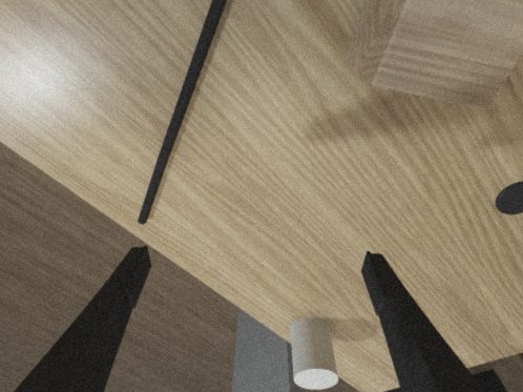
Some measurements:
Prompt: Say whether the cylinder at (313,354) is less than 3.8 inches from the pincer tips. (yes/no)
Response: No.

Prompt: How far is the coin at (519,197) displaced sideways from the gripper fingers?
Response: 0.155 metres to the right.

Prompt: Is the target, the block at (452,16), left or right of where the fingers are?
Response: Right.

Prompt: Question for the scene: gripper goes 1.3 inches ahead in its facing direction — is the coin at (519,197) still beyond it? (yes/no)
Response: Yes.

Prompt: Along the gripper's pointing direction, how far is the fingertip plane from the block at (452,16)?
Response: Around 0.025 metres.

